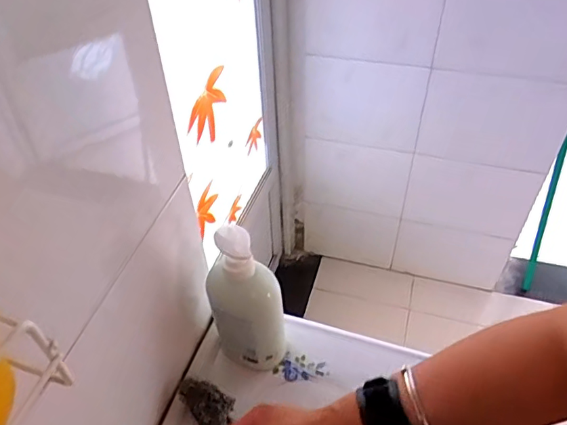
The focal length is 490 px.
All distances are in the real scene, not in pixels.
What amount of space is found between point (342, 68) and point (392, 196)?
404 millimetres

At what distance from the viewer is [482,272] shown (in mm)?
1529

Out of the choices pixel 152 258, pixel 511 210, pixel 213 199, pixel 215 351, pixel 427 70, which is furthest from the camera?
pixel 511 210

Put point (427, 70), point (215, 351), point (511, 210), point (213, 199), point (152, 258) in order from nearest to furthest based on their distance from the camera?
point (152, 258), point (215, 351), point (213, 199), point (427, 70), point (511, 210)

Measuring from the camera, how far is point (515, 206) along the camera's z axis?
133.0cm

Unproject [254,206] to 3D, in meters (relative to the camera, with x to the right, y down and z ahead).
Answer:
(-0.090, -0.018, 1.514)

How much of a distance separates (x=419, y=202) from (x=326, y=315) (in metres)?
0.464

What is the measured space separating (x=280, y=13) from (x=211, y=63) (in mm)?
207

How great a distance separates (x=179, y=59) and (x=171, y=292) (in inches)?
26.50

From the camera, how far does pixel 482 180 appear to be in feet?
4.213

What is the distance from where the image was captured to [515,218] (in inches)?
53.46

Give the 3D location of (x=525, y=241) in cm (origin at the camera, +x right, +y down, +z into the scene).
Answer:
(79.1, 9.4, 161.2)

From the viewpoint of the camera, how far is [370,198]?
1.454 metres

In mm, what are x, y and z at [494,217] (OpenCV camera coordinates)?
(590, 14, 1375)

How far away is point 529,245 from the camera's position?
1613 millimetres

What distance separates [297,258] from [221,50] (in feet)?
2.723

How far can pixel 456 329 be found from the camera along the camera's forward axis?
1476 millimetres

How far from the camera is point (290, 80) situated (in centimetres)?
128.4

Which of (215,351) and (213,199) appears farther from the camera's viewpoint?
(213,199)

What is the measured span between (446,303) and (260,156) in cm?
73.8

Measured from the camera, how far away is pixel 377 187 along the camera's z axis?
1416 millimetres

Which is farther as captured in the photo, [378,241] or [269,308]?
[378,241]

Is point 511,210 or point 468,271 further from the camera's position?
point 468,271
